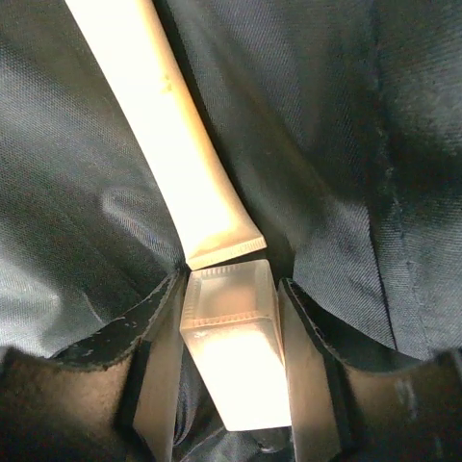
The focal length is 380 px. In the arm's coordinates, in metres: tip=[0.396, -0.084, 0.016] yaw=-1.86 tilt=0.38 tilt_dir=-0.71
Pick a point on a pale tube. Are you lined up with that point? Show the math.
Pale tube: at (168, 125)
Going straight down, the gripper lands at: (234, 284)
Offset right in the picture: about -0.020 m
Offset up in the picture: about 0.063 m
Picture right, in the arm's axes = (cos(yaw), sin(yaw)) = (cos(-1.86), sin(-1.86)) = (-0.285, -0.958)
Picture up, in the arm's axes = (-sin(yaw), cos(yaw)) = (0.958, -0.285)
Move = offset right * picture right + offset up * picture up = -0.020 * (-0.285, -0.958) + 0.063 * (0.958, -0.285) = (0.066, 0.001) m
Target = tip + move = (0.396, -0.084) + (0.066, 0.001) = (0.462, -0.083) m
Length of the move = sqrt(0.066^2 + 0.001^2) = 0.066 m
Lined up (within 0.02 m)? 0.066 >= 0.02, so no
